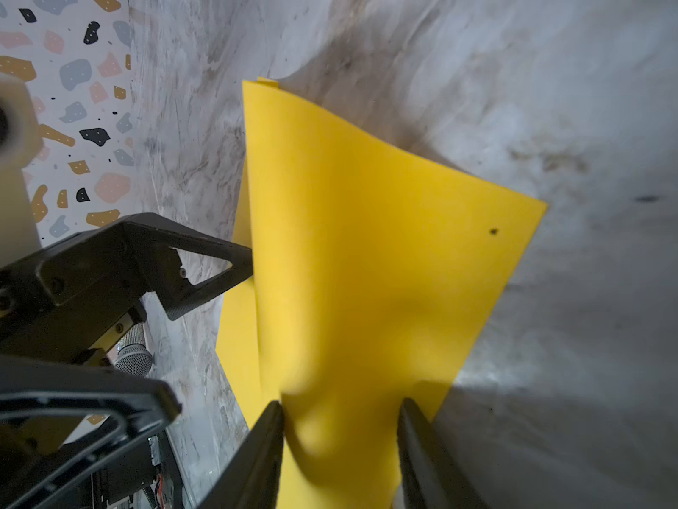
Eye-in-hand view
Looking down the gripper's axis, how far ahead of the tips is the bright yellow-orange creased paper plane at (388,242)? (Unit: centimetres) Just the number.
2.1
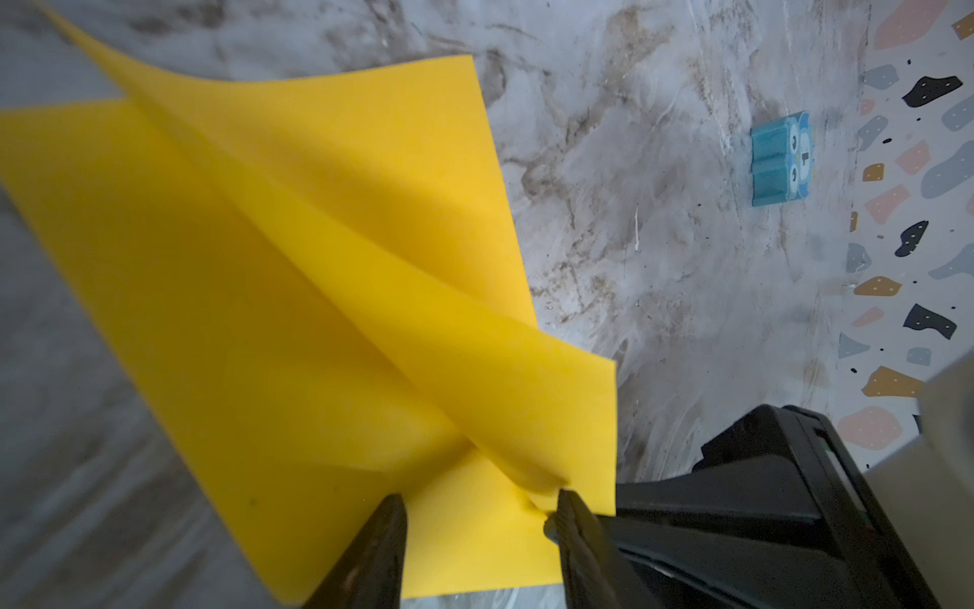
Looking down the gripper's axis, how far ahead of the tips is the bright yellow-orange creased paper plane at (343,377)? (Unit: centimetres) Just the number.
0.9
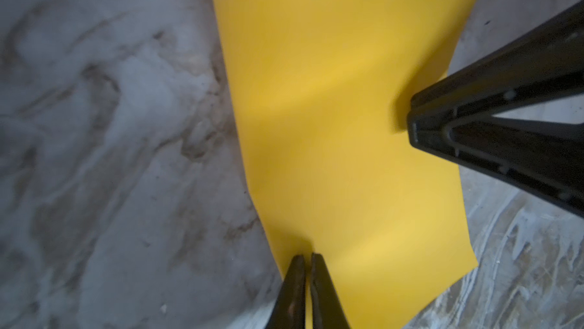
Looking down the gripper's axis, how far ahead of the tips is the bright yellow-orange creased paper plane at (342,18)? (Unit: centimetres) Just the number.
3.0
